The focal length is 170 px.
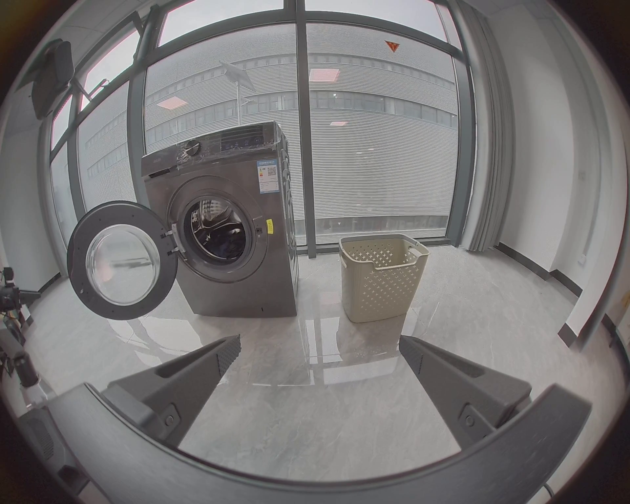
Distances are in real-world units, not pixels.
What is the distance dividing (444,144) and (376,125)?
2.322ft

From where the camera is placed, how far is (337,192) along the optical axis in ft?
4.262

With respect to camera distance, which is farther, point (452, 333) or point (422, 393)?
point (452, 333)

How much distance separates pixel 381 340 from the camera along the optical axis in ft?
2.210

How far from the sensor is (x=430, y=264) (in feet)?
4.008

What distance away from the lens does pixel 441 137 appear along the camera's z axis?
44.33 inches

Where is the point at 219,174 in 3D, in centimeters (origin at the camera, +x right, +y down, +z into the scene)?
(-33.7, -26.7, 50.9)

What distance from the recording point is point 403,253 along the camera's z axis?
0.860 m

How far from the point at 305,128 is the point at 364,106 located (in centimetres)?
49.3

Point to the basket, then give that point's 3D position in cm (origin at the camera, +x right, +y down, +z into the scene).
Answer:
(382, 276), at (26.1, 9.7, 64.7)

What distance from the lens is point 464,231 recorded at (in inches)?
54.61

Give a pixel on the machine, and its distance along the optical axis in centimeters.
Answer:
(223,223), 72.2 centimeters

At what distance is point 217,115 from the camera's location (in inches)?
37.97

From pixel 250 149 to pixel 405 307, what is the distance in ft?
3.071

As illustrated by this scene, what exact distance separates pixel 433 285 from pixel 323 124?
1.338 meters

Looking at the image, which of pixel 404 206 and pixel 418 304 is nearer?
pixel 418 304

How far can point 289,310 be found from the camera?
0.796 m

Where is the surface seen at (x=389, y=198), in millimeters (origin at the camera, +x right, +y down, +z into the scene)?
(625, -462, 1364)

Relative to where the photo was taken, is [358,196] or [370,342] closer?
[370,342]
